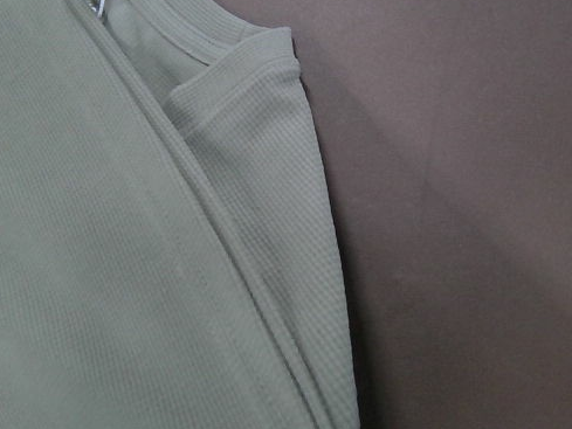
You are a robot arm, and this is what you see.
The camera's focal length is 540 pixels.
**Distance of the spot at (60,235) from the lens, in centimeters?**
22.9 cm.

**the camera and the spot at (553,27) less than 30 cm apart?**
Yes.

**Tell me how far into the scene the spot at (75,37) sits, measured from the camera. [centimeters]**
24.4 cm.

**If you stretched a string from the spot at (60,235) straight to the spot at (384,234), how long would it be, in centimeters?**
13.4 cm.

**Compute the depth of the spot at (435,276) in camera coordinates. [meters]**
0.195 m.

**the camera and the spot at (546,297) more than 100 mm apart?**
Yes.

